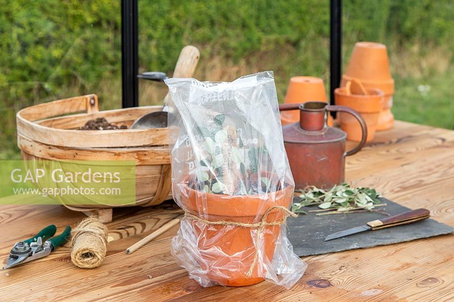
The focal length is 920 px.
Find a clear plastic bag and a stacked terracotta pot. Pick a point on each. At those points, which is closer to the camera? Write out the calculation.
Clear plastic bag: pixel (231, 182), depth ~ 125.0 cm
Stacked terracotta pot: pixel (372, 76), depth ~ 211.5 cm
Depths: 125.0 < 211.5
Answer: clear plastic bag
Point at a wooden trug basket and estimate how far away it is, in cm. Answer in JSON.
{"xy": [97, 144], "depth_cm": 144.6}
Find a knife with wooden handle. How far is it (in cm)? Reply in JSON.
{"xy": [385, 223], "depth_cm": 147.8}
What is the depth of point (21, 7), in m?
2.77
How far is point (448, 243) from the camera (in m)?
1.44
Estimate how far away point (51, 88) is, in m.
2.84
